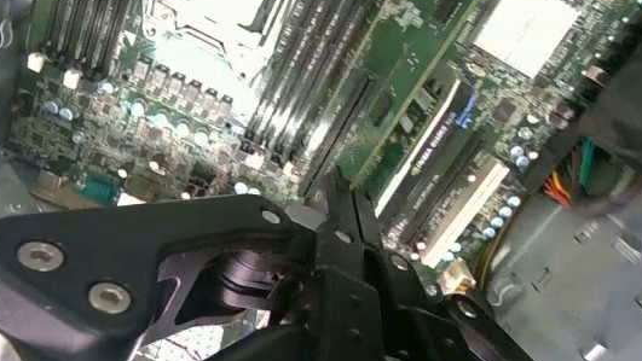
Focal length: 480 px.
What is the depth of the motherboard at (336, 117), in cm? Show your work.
True span ≈ 34.5 cm
Edge pixels: (13, 117), (574, 117)
Span in the image = 574 − 13 = 561 px
Distance from the camera = focal length × true span / span in the image = 480 × 34.5 / 561 = 29.5 cm
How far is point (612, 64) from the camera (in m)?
0.279
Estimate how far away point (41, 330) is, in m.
0.067
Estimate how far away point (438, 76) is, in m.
0.249
